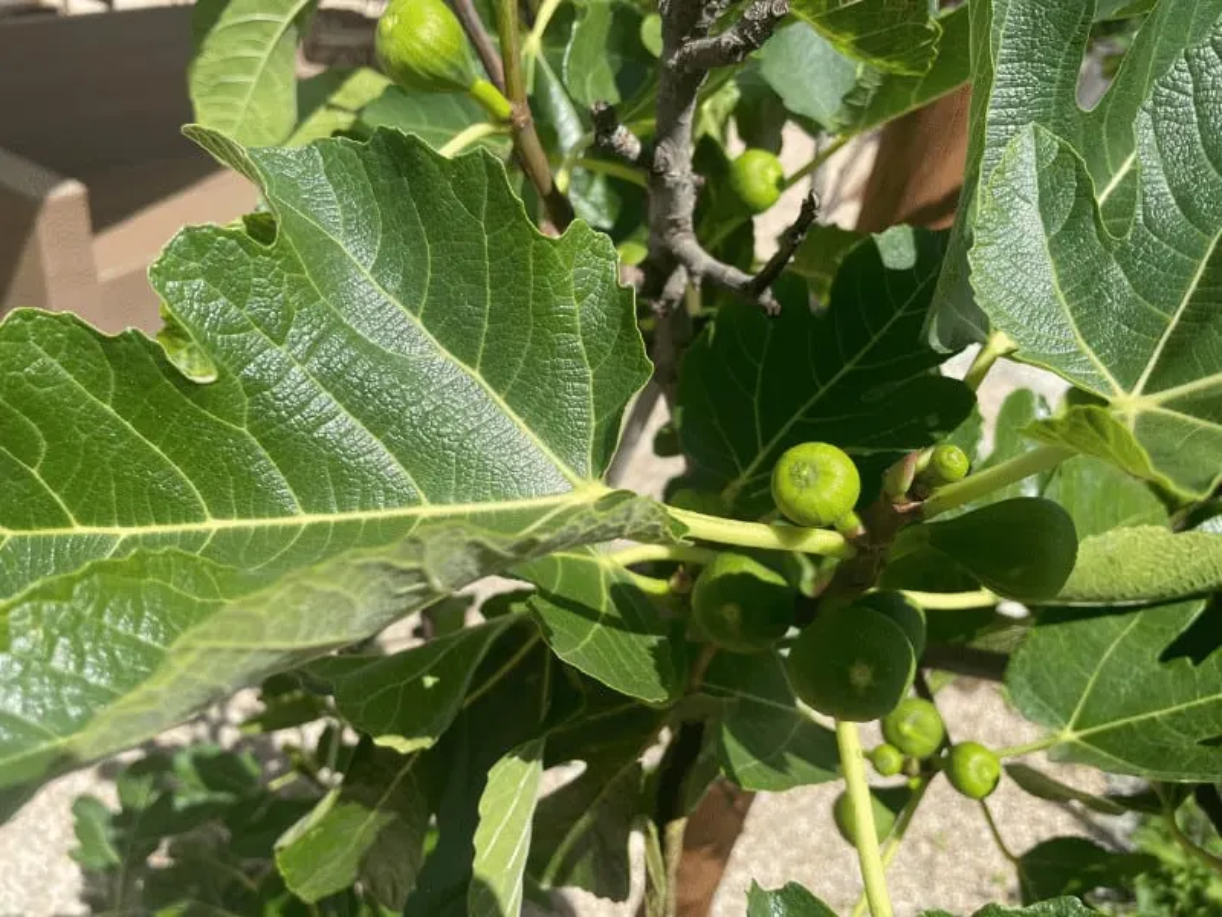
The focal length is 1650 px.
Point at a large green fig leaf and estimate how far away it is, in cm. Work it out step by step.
Location: (819, 372)
Endpoints: (688, 451), (935, 280)
Span in pixels = sqrt((935 - 688)^2 + (451 - 280)^2) = 300 px
Actual span ≈ 8.5 cm
Depth = focal length * actual span / span in pixels = 1650 * 8.5 / 300 = 46.8 cm
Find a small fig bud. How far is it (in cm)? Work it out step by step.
Location: (816, 485)
Endpoints: (772, 480), (860, 489)
Span in pixels = sqrt((860 - 772)^2 + (489 - 480)^2) = 88 px
Actual span ≈ 2.1 cm
Depth = focal length * actual span / span in pixels = 1650 * 2.1 / 88 = 39.4 cm
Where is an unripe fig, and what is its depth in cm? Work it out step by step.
Location: (851, 664)
Endpoints: (787, 664), (915, 664)
Span in pixels = 915 - 787 = 128 px
Actual span ≈ 3.2 cm
Depth = focal length * actual span / span in pixels = 1650 * 3.2 / 128 = 41.2 cm
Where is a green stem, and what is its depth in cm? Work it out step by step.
Location: (762, 535)
Endpoints: (666, 509), (856, 552)
Span in pixels = sqrt((856 - 666)^2 + (552 - 509)^2) = 195 px
Actual span ≈ 4.8 cm
Depth = focal length * actual span / span in pixels = 1650 * 4.8 / 195 = 40.6 cm
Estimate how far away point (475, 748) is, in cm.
51.3
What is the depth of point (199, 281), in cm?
39.2
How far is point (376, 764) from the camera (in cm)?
51.6
